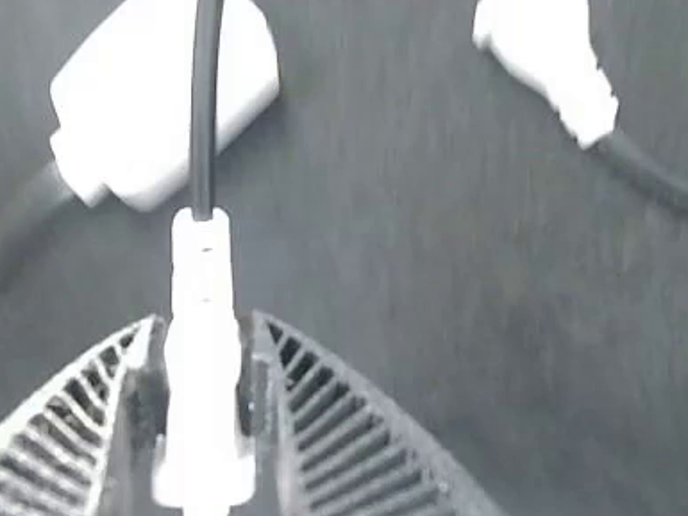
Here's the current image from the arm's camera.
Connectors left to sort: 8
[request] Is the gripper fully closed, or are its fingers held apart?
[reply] The two fingers are held apart, with an object between them.
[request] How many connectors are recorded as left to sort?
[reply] 8 connectors
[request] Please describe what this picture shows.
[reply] Two ribbed gripper fingers are positioned around a white connector with a dark cable, above a dark grey surface on which two other white objects with dark cables are visible.
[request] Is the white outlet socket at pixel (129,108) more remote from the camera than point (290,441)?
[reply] Yes
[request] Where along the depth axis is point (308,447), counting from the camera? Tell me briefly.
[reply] The camera is separated from point (308,447) by 4.0 inches.
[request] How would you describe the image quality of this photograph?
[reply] Blurry, with overexposed white areas.
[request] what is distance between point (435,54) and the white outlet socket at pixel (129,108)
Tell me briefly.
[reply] The distance from point (435,54) to the white outlet socket at pixel (129,108) is 3.1 inches.
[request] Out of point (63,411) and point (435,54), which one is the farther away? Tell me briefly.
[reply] As for point (63,411) and point (435,54), the farther away is point (435,54).
